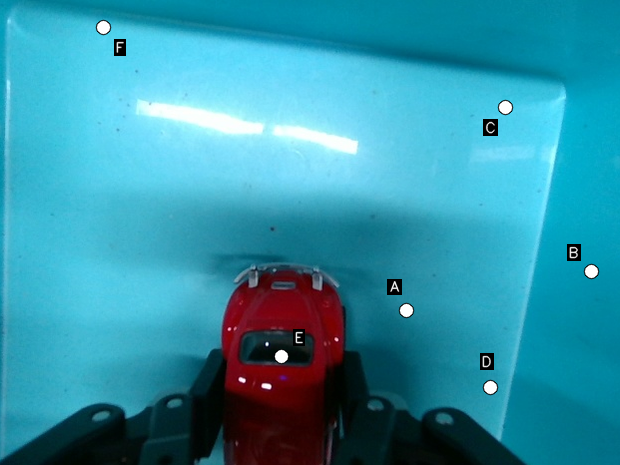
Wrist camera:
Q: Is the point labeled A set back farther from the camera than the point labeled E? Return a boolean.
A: True
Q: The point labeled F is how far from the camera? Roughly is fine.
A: 6 in.
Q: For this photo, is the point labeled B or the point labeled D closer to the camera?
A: The point labeled B.
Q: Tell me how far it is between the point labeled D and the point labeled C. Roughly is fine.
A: 5 in.
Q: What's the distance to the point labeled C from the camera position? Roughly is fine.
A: 6 in.
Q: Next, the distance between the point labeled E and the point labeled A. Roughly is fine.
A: 3 in.
